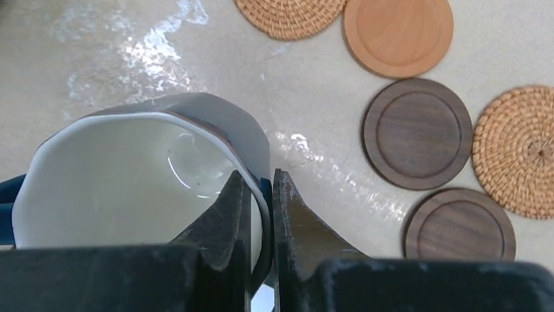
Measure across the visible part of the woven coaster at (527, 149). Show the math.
Real size ≈ 10.5 cm
Opposite edges: (527, 87), (527, 217)
Size in the image = 217 − 87 = 130 px
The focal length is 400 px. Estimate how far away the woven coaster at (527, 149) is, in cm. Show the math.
Depth = focal length × real size / size in the image = 400 × 10.5 / 130 = 32.3 cm
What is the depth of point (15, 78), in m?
0.321
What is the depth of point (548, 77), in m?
0.328
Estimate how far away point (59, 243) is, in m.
0.139
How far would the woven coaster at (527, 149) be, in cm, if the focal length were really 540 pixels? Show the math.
Depth = focal length × real size / size in the image = 540 × 10.5 / 130 = 43.6 cm
